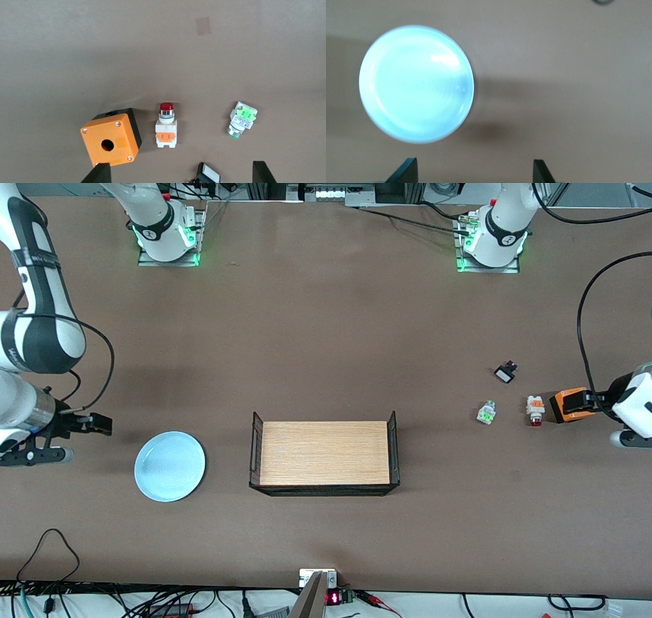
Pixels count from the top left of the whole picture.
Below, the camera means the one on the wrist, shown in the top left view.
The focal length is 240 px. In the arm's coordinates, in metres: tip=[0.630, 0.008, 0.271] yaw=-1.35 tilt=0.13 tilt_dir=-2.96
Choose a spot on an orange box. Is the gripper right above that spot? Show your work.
Orange box: at (115, 139)
Where the gripper would land: (193, 77)
Gap right in the picture ≈ -0.129 m
Gap up in the picture ≈ -0.086 m
Picture right, in the arm's axes = (cos(yaw), sin(yaw)) = (cos(-1.35), sin(-1.35)) = (0.219, -0.976)
Picture up, in the arm's axes = (-sin(yaw), cos(yaw)) = (0.976, 0.219)
Move = gap right * picture right + gap up * picture up = -0.129 * (0.219, -0.976) + (-0.086) * (0.976, 0.219) = (-0.112, 0.107) m
Target = tip + move = (0.630, 0.008) + (-0.112, 0.107) = (0.518, 0.115) m
Length of the move = sqrt((-0.112)^2 + 0.107^2) = 0.155 m
Lined up (within 0.02 m)? 0.155 >= 0.02, so no
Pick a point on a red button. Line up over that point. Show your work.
Red button: at (167, 125)
Where the gripper would land: (193, 77)
Gap right in the picture ≈ -0.048 m
Gap up in the picture ≈ -0.080 m
Picture right, in the arm's axes = (cos(yaw), sin(yaw)) = (cos(-1.35), sin(-1.35)) = (0.219, -0.976)
Picture up, in the arm's axes = (-sin(yaw), cos(yaw)) = (0.976, 0.219)
Move = gap right * picture right + gap up * picture up = -0.048 * (0.219, -0.976) + (-0.080) * (0.976, 0.219) = (-0.089, 0.029) m
Target = tip + move = (0.630, 0.008) + (-0.089, 0.029) = (0.541, 0.037) m
Length of the move = sqrt((-0.089)^2 + 0.029^2) = 0.094 m
Lined up before the move (within 0.02 m)? 0.094 >= 0.02, so no
